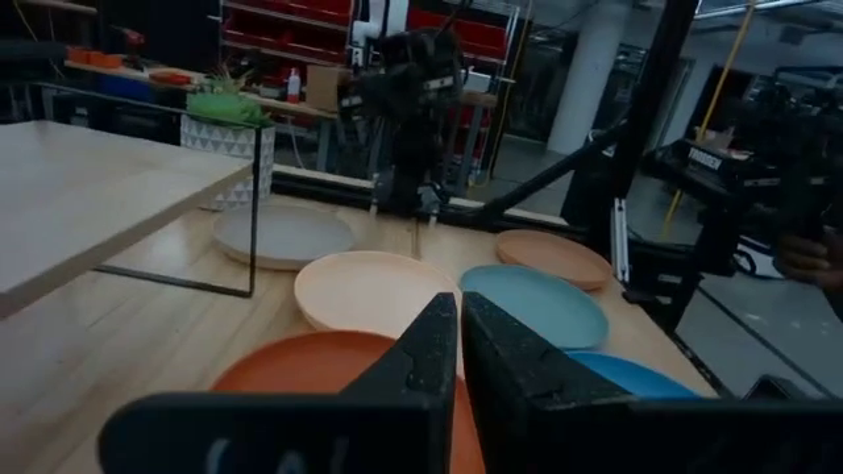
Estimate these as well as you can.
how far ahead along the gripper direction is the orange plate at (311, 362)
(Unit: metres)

~0.200 m

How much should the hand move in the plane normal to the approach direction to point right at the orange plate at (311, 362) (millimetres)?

Left 104 mm and down 160 mm

